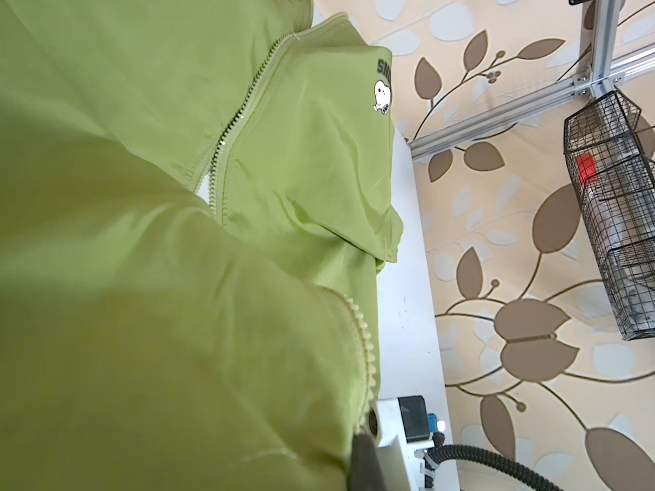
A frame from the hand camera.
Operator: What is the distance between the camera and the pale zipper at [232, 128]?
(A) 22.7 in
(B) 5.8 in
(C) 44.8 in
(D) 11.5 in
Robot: (D)
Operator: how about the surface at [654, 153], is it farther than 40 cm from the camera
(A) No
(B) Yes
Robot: (B)
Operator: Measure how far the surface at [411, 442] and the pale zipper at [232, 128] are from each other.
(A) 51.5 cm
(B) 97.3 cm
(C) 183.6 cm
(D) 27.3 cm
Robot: (D)
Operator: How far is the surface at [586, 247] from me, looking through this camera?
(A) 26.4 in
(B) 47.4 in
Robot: (A)
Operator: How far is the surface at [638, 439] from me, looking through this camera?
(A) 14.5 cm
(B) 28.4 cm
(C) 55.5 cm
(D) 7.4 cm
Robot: (C)
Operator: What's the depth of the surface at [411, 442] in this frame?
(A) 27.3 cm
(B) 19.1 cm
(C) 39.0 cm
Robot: (A)
